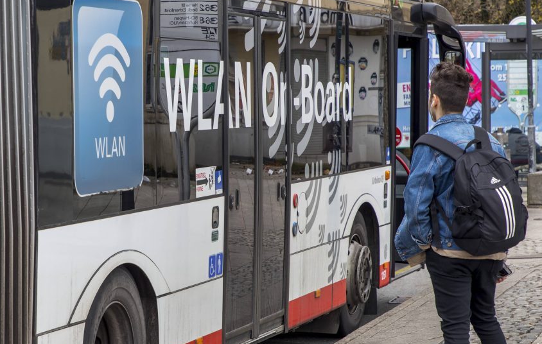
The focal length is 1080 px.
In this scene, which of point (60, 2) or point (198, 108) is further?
point (198, 108)

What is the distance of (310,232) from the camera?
7.96m

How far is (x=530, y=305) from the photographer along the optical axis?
371 inches

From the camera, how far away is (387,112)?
956cm

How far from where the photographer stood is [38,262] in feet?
15.0

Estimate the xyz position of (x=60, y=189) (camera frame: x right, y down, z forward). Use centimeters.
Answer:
(-92, 7, 472)

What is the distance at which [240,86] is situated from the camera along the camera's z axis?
22.1ft

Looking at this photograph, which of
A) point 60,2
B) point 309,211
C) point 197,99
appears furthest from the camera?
point 309,211

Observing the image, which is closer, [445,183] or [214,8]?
[445,183]

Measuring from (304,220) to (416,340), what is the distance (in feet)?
4.09

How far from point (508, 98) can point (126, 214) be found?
25.2 meters

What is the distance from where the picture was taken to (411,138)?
10.2 meters

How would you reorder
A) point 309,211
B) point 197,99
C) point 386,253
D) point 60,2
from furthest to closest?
point 386,253
point 309,211
point 197,99
point 60,2

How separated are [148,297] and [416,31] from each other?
552 cm

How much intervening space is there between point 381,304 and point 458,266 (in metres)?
5.48

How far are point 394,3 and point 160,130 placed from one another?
480 centimetres

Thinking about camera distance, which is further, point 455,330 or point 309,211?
point 309,211

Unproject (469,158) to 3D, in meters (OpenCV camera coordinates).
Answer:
(0.95, -0.07, 5.24)

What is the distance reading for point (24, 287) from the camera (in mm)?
4503

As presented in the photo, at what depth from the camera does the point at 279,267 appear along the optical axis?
7381 millimetres

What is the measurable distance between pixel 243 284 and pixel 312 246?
4.22 ft

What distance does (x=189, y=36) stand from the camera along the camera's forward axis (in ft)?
20.0

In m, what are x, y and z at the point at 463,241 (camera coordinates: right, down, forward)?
(0.93, 0.34, 5.24)
